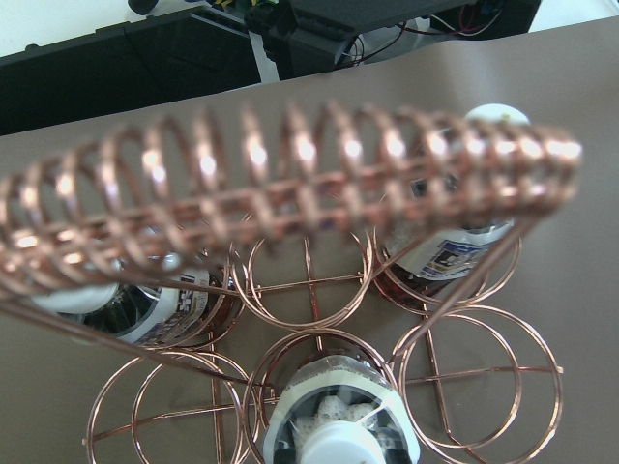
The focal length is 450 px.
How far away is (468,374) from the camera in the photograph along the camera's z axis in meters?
0.353

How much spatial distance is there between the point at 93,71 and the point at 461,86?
353 millimetres

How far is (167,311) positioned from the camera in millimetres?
214

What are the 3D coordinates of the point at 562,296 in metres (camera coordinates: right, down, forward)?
(0.205, 0.050, 0.365)

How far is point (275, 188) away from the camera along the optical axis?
11.8cm

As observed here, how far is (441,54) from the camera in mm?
428

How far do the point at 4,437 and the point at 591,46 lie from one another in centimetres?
61.8

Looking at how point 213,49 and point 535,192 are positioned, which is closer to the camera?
point 535,192

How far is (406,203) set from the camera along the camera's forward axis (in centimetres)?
13.2

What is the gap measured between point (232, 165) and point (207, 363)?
17.4cm

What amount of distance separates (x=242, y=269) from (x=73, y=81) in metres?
0.259

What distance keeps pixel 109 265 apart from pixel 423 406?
0.297 m

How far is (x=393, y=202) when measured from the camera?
0.131m

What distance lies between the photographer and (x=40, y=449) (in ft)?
1.161

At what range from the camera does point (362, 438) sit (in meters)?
0.168

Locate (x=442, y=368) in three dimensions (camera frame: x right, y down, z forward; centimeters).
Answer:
(10.4, 10.6, 35.5)

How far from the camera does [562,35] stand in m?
0.429

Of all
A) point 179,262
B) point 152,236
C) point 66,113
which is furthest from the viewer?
point 66,113

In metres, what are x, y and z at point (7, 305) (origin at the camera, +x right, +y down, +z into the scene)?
(-0.092, 0.022, 0.136)

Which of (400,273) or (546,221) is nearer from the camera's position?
(400,273)

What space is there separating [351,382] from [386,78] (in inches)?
12.38

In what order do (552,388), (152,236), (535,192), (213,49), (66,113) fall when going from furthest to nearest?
(66,113) → (213,49) → (552,388) → (535,192) → (152,236)

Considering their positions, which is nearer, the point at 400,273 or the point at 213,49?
the point at 400,273
